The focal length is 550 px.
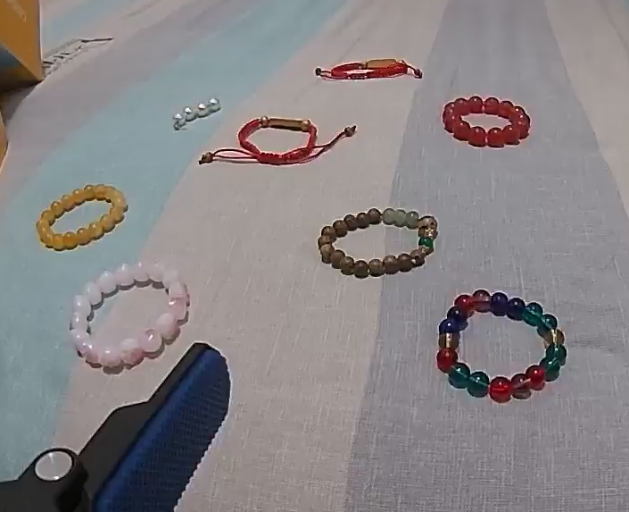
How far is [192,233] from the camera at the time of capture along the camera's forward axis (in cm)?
33.2

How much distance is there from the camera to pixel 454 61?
51.4 cm

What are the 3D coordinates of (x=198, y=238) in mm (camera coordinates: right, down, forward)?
(-71, -10, 328)

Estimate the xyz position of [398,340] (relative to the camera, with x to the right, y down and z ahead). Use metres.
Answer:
(0.038, 0.040, 0.254)

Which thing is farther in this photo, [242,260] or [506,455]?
[242,260]

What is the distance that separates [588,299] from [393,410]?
0.116 meters

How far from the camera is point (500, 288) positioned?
0.269m

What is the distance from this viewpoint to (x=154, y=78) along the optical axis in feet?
1.828

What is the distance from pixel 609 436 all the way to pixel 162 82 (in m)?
0.511

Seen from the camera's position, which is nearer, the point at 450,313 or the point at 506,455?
the point at 506,455

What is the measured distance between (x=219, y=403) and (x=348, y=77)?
42.5 cm

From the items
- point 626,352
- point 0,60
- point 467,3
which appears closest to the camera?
point 626,352

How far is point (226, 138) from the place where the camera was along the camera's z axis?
41.7cm

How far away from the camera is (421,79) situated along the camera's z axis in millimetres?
476

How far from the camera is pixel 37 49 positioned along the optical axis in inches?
23.89

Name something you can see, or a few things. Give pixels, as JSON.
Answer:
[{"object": "multicoloured glass bead bracelet", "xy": [501, 348]}]

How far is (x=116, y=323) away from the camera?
283 millimetres
